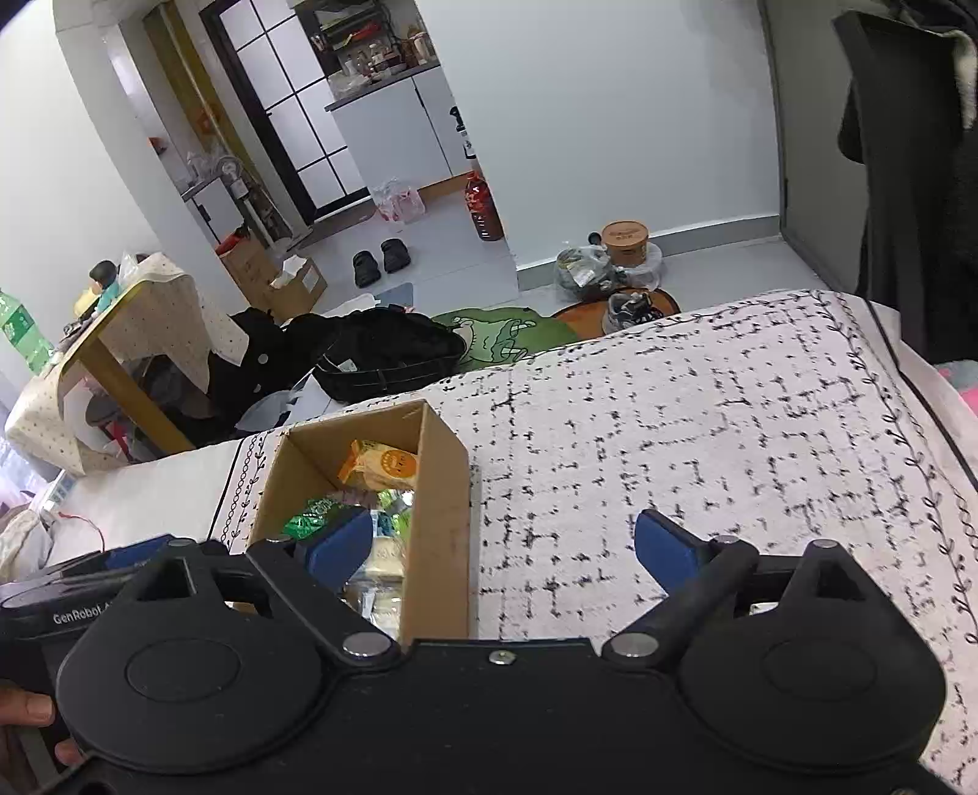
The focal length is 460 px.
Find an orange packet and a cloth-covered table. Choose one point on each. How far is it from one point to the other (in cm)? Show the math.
Orange packet: at (382, 468), depth: about 37.7 cm
Cloth-covered table: at (122, 342), depth: about 98.8 cm
Gap in the image plane: about 104.2 cm
Depth gap = 98.8 - 37.7 = 61.1 cm
Straight-line distance = sqrt(gap in the image plane^2 + depth gap^2) = sqrt(104.2^2 + 61.1^2) = 120.8 cm
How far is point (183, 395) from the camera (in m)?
1.340
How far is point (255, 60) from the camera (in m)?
2.015
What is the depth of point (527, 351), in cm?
122.7
